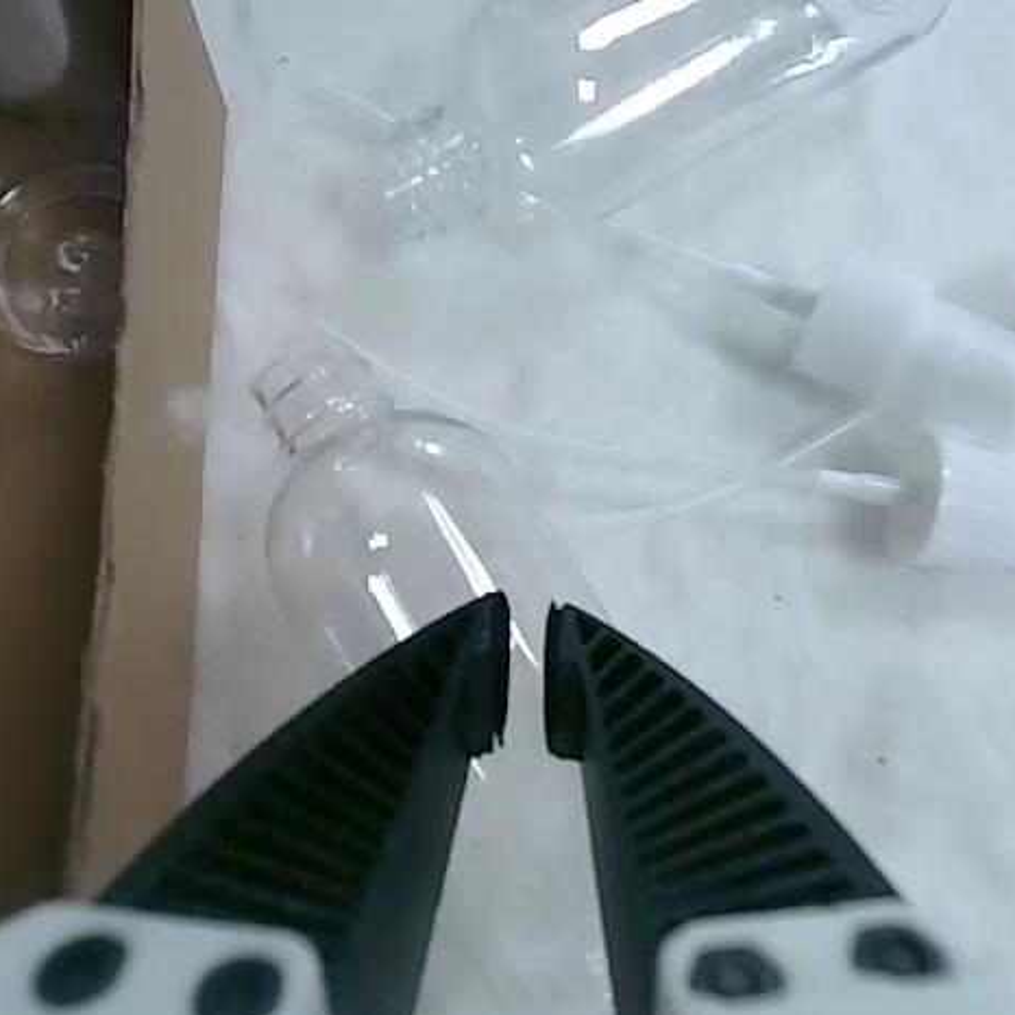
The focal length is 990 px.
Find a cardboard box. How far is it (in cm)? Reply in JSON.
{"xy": [31, 484], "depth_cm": 18.1}
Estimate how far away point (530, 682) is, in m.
0.18
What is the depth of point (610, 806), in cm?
9.9
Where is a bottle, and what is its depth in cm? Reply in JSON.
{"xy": [404, 517], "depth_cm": 18.7}
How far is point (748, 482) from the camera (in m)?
0.20
